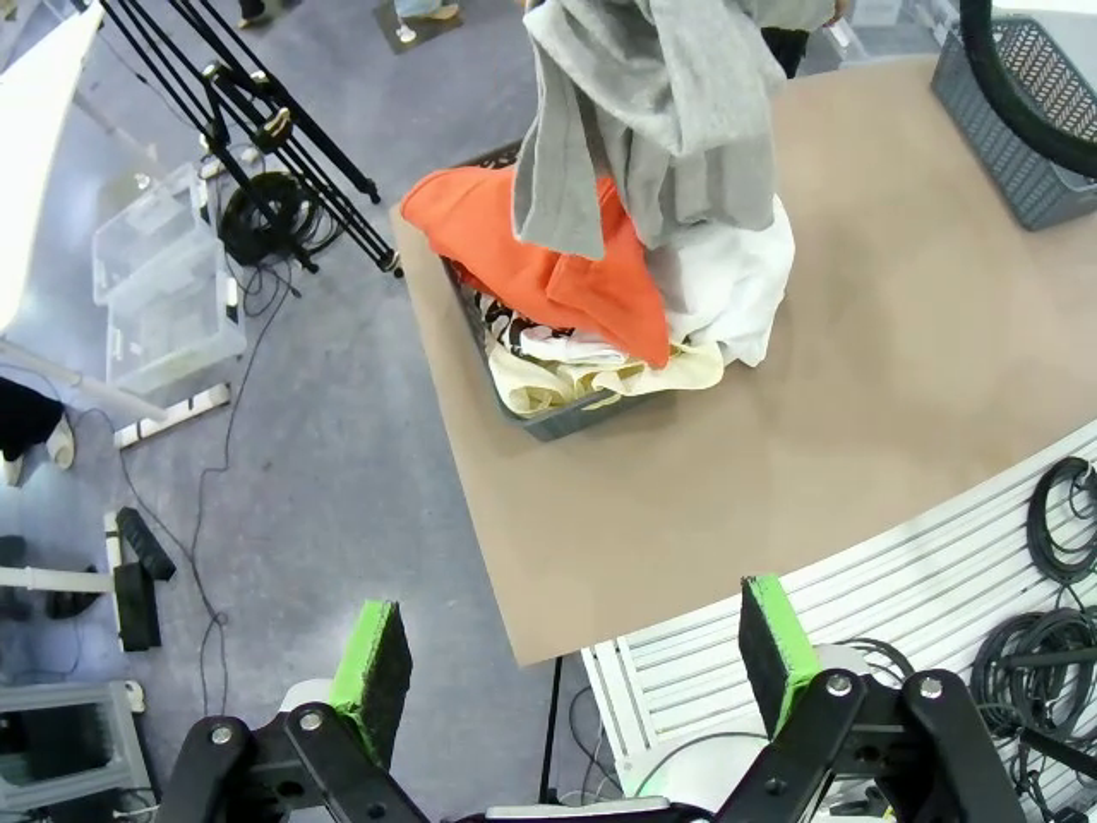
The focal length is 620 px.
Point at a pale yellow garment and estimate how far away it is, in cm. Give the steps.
Position in the image: (532, 386)
Edges: (492, 376), (718, 380)
Apparent span = sqrt((718 - 492)^2 + (380 - 376)^2) = 226 px
Real span ≈ 19.9 cm
Depth = focal length * real span / apparent span = 620 * 19.9 / 226 = 54.6 cm
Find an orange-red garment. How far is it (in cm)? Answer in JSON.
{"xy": [458, 206], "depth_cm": 54.6}
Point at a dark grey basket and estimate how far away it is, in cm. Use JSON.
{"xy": [1046, 196], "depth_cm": 57.3}
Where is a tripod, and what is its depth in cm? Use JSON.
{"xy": [215, 93], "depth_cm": 104.2}
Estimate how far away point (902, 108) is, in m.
0.715
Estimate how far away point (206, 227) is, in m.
1.810
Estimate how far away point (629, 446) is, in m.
0.663
